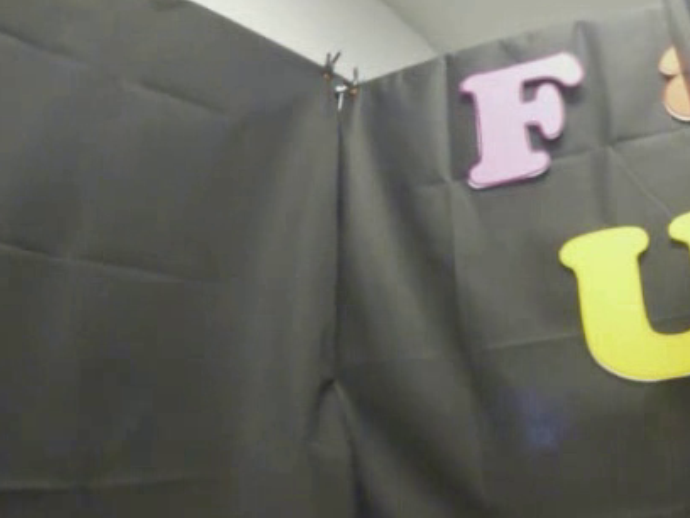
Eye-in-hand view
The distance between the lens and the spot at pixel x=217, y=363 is 970 mm.
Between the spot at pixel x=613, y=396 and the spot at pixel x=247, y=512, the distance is 707 mm.
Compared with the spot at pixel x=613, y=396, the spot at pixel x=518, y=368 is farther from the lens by 126 mm.
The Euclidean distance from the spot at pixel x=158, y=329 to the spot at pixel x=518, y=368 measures 666 mm.
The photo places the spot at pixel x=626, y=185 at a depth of 921 mm.
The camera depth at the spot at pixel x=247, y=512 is 881 mm.
